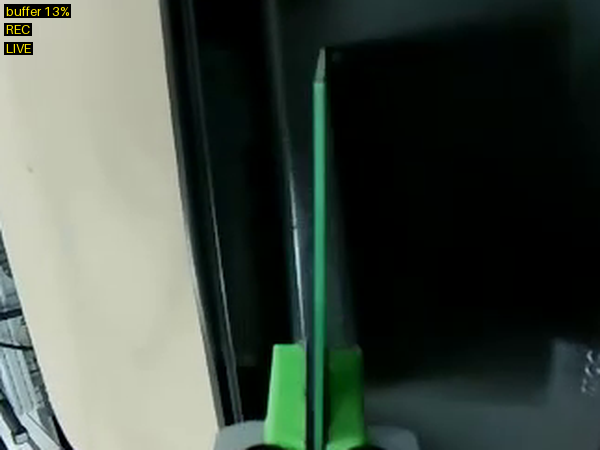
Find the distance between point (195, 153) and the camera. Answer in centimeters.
roughly 18.7 centimetres

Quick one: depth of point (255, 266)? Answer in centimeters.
roughly 20.6 centimetres

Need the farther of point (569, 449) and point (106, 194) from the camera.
point (106, 194)

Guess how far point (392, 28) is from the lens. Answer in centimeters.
roughly 15.7 centimetres

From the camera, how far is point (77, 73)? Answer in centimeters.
roughly 30.1 centimetres

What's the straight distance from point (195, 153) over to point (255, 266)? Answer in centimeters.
roughly 4.1 centimetres

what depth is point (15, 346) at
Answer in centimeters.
roughly 146.2 centimetres

